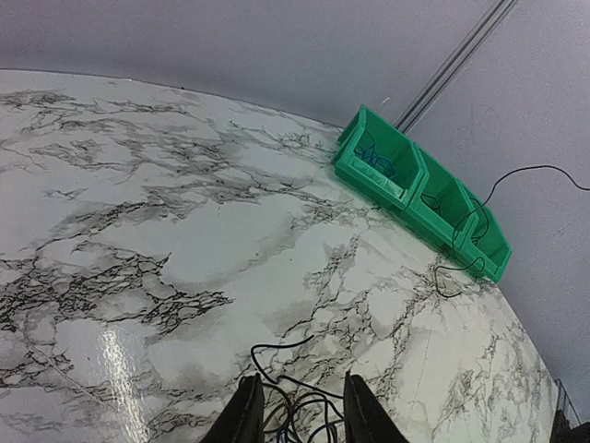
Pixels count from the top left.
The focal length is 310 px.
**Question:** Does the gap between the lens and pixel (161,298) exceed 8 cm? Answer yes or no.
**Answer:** Yes.

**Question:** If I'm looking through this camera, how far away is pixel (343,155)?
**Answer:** About 41.4 cm.

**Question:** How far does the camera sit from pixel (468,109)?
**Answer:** About 62.8 cm.

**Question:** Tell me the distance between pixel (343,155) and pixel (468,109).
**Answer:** About 44.1 cm.

